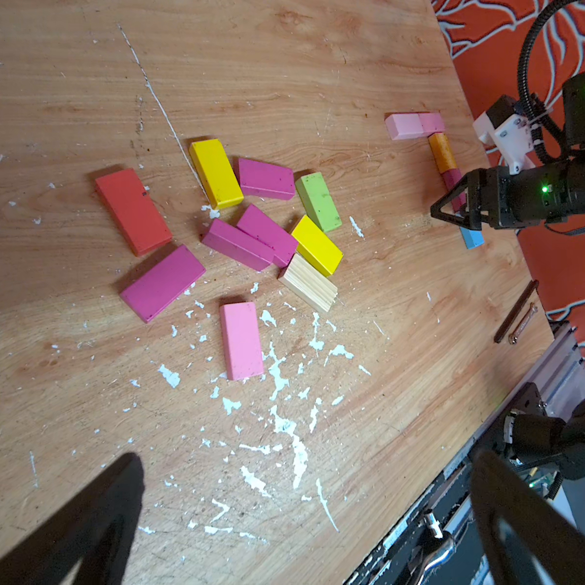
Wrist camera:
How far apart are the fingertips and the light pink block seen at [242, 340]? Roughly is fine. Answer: about 193 mm
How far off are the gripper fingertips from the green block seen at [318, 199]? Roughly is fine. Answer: about 291 mm
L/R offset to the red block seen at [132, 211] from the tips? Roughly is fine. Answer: left: 135 mm
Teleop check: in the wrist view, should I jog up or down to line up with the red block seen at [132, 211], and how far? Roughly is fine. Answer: up: 20 mm
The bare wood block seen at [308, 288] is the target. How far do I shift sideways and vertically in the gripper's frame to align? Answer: right: 2 mm; down: 63 mm
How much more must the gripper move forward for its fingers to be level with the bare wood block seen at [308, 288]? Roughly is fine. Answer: about 226 mm
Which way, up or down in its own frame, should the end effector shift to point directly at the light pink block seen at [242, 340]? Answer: down
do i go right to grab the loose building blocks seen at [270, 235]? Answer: no
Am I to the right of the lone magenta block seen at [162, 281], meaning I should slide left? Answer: yes
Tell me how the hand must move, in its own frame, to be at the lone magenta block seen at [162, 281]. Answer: left: 112 mm; down: 26 mm; forward: 166 mm
